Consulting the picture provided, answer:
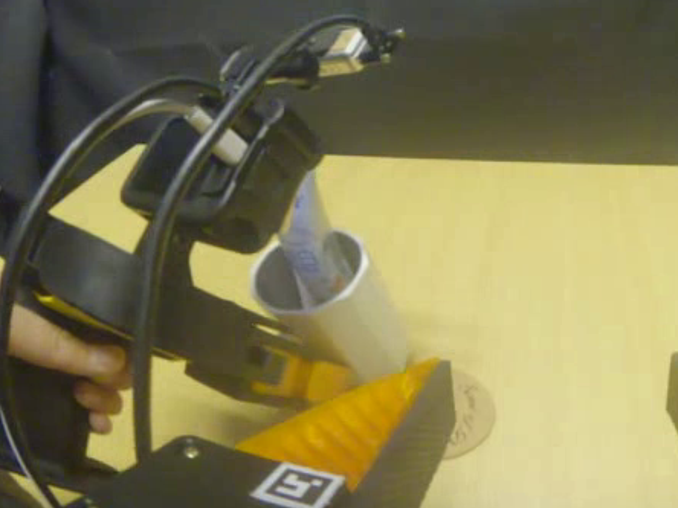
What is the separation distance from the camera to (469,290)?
1.330 feet

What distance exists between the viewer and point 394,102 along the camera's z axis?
2.095 feet

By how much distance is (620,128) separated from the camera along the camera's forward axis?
0.508 m

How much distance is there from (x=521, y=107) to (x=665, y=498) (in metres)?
0.519

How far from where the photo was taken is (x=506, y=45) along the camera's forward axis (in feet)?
1.662

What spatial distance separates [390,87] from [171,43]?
1.401 ft

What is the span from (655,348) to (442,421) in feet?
0.841

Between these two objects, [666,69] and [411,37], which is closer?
[666,69]

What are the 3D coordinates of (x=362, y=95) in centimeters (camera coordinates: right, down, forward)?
(2.5, -24.7, 65.5)

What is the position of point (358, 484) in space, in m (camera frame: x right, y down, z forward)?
(-0.002, 0.058, 0.099)

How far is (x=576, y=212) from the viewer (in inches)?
18.41

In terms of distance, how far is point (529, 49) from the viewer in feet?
1.628

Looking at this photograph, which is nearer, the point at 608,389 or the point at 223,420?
the point at 608,389

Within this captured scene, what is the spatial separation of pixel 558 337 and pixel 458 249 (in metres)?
0.147

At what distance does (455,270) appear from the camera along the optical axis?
16.95 inches

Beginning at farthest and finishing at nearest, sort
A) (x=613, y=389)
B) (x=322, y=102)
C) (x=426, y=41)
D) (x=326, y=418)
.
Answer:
1. (x=322, y=102)
2. (x=426, y=41)
3. (x=613, y=389)
4. (x=326, y=418)

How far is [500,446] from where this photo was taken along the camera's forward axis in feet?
0.927

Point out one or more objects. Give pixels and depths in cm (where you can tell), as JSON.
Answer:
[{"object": "cup", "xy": [355, 316]}, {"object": "coaster", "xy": [472, 409], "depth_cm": 31.1}]
